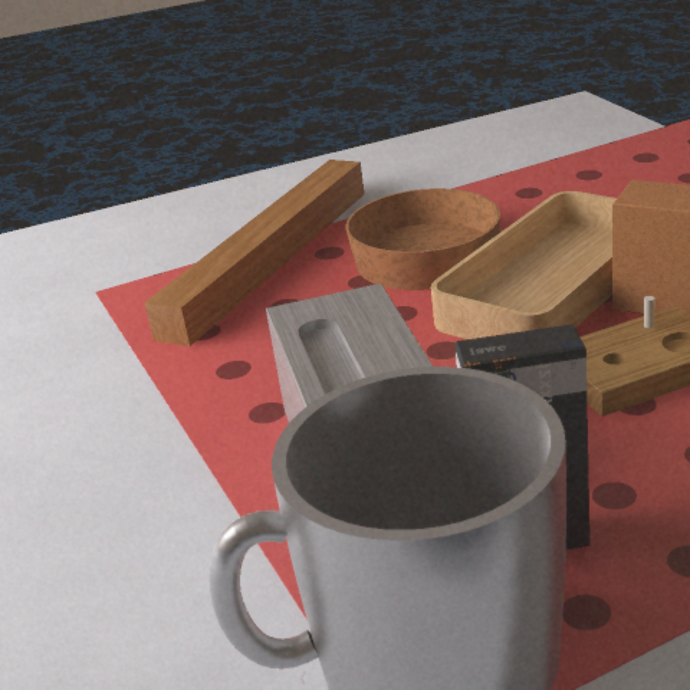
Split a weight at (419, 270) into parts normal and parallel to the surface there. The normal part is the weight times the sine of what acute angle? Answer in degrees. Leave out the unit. 7
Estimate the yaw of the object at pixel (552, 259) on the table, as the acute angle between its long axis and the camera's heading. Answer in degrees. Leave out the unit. 43
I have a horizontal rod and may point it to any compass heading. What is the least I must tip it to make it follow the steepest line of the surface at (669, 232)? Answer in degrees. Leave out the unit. 90
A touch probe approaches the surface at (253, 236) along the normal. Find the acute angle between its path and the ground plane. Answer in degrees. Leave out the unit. 89
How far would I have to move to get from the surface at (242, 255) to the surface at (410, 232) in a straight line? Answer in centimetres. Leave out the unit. 11.6
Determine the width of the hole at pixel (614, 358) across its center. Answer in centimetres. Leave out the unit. 1.1
